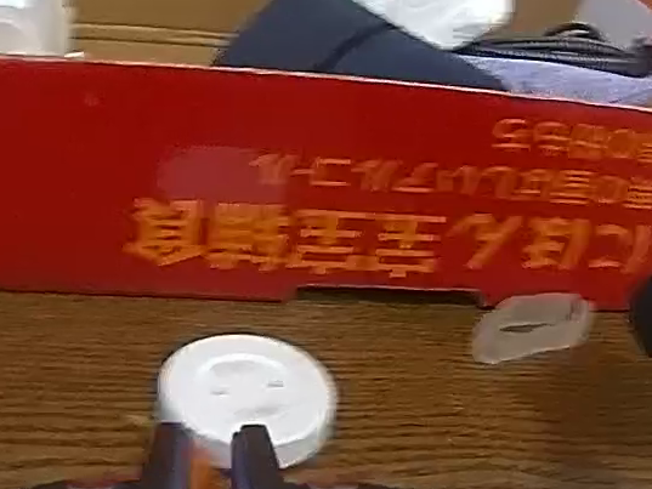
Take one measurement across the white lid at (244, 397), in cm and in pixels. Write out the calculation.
Physical span ≈ 4.1 cm
Endpoints: (158, 385), (332, 410)
Span in pixels = √((332 - 158)² + (410 - 385)²) = 176 px
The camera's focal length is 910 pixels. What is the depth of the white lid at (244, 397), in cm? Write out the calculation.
Distance = focal length × physical span / span in pixels = 910 × 4.1 / 176 = 21.2 cm
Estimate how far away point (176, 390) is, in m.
0.209
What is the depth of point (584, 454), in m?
0.213
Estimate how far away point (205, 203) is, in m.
0.238
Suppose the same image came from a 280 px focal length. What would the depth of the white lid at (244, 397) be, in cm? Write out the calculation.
Distance = focal length × physical span / span in pixels = 280 × 4.1 / 176 = 6.5 cm
